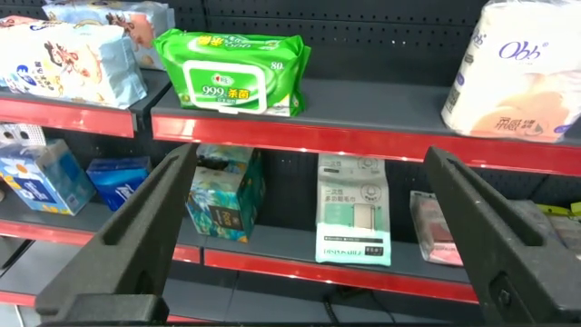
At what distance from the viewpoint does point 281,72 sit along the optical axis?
0.39 metres

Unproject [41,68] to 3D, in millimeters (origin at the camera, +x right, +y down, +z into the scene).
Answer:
(-361, -139, 428)

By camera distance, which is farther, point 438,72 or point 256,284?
point 256,284

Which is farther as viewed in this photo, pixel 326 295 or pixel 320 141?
pixel 326 295

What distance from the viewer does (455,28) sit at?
23.10 inches

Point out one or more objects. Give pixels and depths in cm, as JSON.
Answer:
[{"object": "roll pack", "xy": [521, 74], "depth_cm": 34.8}]

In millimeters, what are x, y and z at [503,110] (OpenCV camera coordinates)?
(268, -70, 380)

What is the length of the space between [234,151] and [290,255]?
27.3 centimetres

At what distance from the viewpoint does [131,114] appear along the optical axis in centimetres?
44.7

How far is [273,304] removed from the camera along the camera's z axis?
93.5cm

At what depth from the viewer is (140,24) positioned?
0.49 meters

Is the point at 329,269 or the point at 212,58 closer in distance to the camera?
the point at 212,58

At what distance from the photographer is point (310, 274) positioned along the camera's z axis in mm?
685

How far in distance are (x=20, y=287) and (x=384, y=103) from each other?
1.29m

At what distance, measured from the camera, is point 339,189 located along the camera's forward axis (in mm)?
711

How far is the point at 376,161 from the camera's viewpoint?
0.76 meters

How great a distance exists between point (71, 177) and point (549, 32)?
94.0 cm

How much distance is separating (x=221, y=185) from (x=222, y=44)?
0.30 m
